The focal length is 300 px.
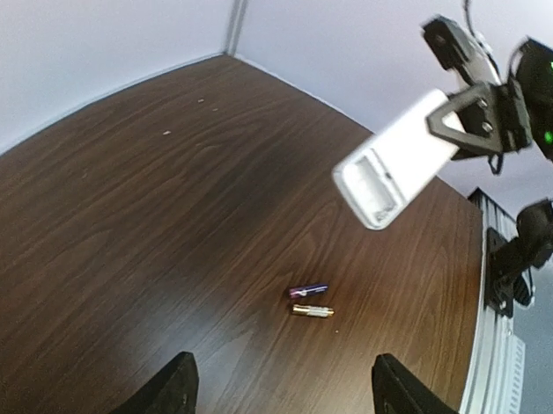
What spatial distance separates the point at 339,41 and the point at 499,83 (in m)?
0.445

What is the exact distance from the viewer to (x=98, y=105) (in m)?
0.423

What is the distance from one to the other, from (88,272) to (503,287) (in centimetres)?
59.5

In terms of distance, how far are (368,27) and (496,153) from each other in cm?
45.1

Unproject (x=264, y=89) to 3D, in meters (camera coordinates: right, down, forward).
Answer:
(-0.025, -0.244, 0.582)

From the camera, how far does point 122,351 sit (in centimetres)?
22.0

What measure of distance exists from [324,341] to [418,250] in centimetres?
21.4

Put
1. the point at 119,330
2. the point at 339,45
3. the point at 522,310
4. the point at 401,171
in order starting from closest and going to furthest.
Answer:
1. the point at 401,171
2. the point at 119,330
3. the point at 522,310
4. the point at 339,45

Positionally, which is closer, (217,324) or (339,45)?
(217,324)

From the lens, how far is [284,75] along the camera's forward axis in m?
0.685

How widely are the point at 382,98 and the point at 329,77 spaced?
0.425 feet

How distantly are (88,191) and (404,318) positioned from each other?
417mm

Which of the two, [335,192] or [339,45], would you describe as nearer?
[335,192]

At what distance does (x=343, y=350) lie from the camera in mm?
277

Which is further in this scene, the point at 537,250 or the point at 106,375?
the point at 537,250

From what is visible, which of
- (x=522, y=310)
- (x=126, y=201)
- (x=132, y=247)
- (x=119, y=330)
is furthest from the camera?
(x=522, y=310)

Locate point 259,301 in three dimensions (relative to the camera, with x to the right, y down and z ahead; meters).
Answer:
(-0.018, 0.096, 0.291)

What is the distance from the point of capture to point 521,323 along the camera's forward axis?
0.357 meters

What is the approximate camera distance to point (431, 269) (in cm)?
38.3

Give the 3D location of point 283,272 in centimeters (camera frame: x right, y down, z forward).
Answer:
(0.8, 7.2, 32.0)

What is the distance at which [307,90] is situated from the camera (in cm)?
67.8

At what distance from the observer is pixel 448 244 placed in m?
0.430

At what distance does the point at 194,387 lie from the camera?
8.9cm
